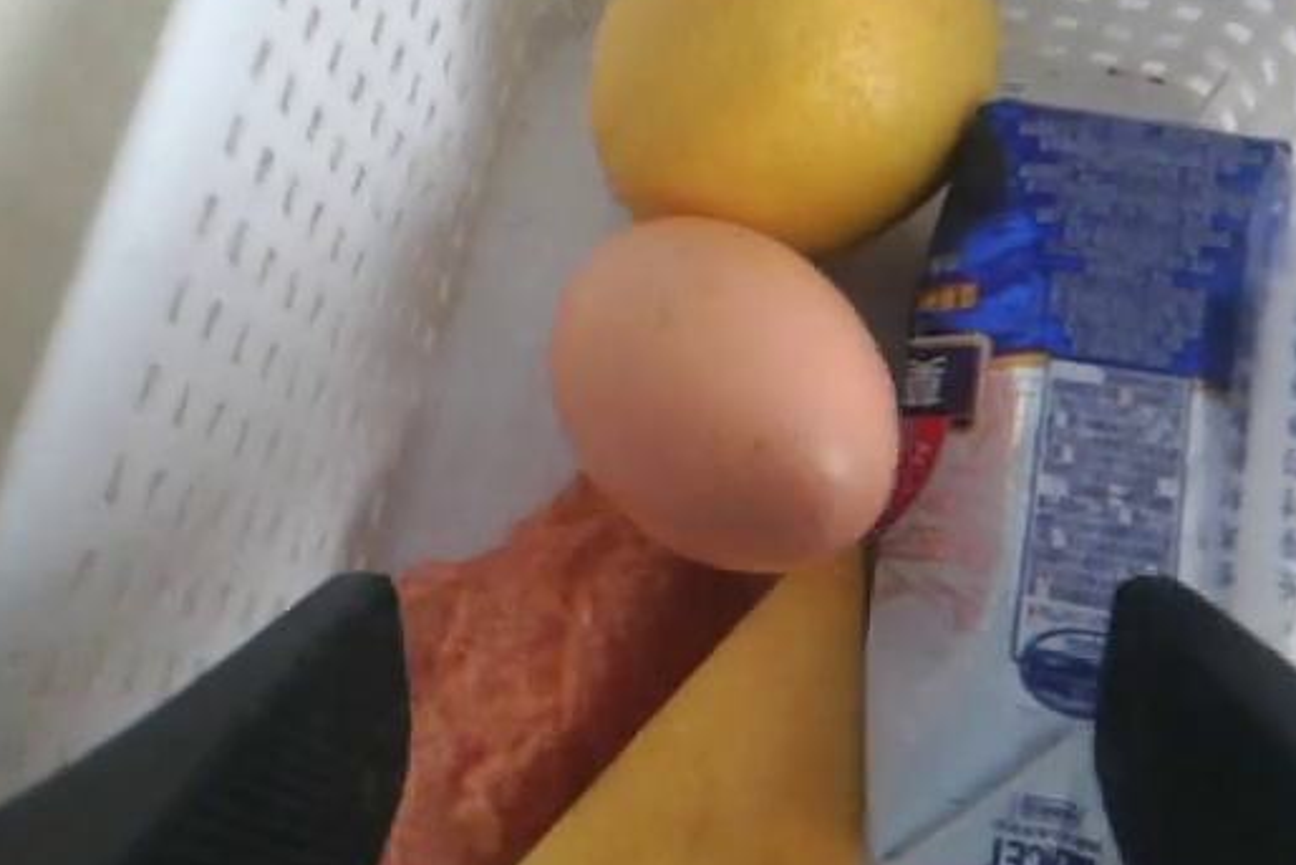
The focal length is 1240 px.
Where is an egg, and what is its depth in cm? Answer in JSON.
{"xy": [724, 392], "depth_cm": 16.0}
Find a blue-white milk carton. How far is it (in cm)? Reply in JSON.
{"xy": [1082, 493], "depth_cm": 15.7}
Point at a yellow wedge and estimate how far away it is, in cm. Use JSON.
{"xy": [714, 798], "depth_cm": 16.2}
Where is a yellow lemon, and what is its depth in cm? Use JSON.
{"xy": [795, 44], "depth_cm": 17.0}
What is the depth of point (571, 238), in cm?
21.7
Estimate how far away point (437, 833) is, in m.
0.17
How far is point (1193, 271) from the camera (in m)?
0.17
